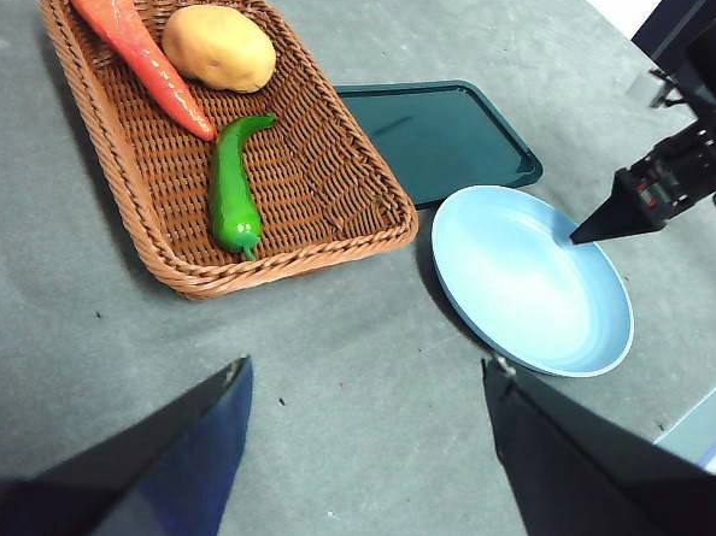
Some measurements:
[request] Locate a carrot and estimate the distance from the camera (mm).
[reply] (145,53), 405 millimeters
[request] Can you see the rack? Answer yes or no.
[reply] No.
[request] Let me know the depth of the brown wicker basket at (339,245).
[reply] 351 millimeters.
